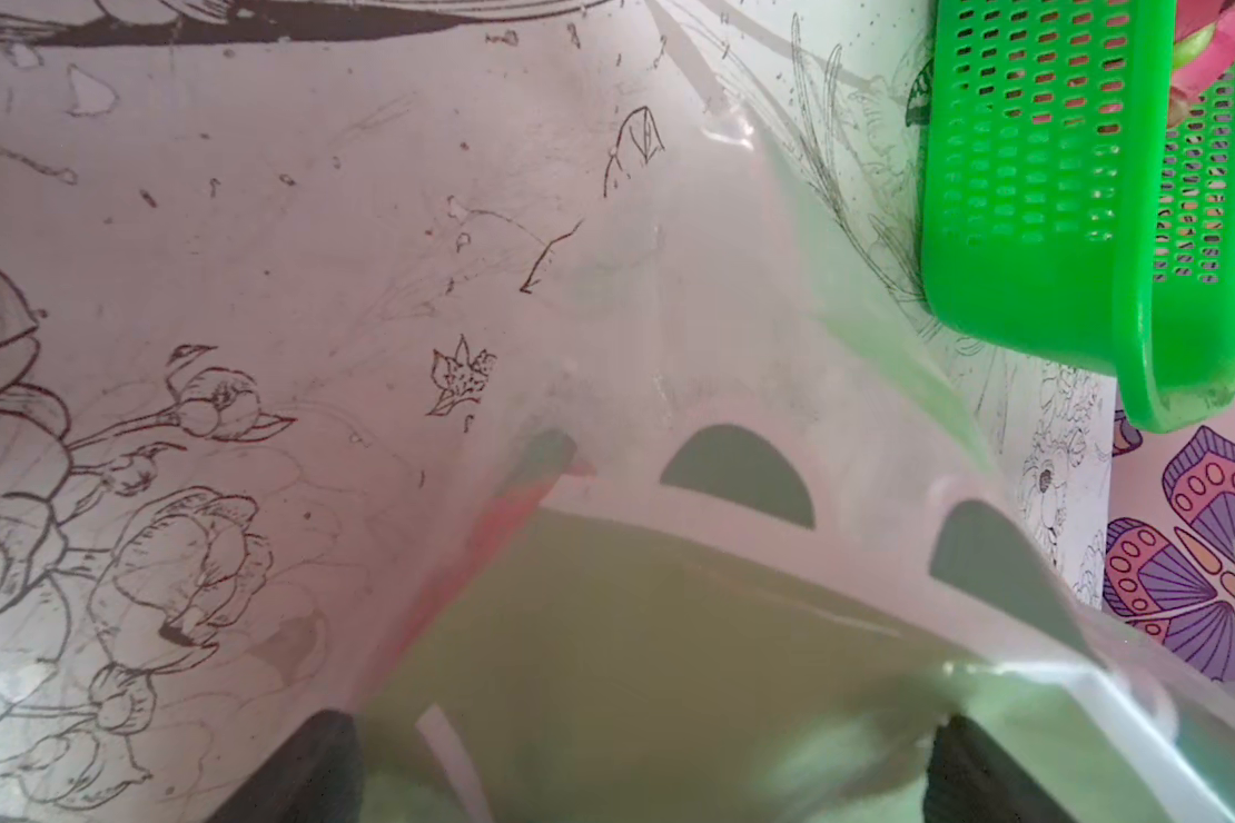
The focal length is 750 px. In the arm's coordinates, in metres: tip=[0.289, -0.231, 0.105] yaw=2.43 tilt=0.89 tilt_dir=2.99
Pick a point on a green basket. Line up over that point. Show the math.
Green basket: pixel (1088, 210)
Spot straight below the gripper: (335, 572)
Offset right in the picture ≈ 0.238 m
Offset up in the picture ≈ 0.084 m
Picture right, in the arm's axes = (cos(yaw), sin(yaw)) = (cos(2.43), sin(2.43)) = (-0.757, 0.653)
Picture up, in the arm's axes = (-sin(yaw), cos(yaw)) = (-0.653, -0.757)
Move = offset right × picture right + offset up × picture up = 0.238 × (-0.757, 0.653) + 0.084 × (-0.653, -0.757) = (-0.235, 0.092) m
New position = tip + move = (0.289, -0.231) + (-0.235, 0.092) = (0.054, -0.139) m
Length of the move = √((-0.235)² + 0.092²) = 0.252 m
Lined up already (within 0.02 m)? 0.252 ≥ 0.02, so no
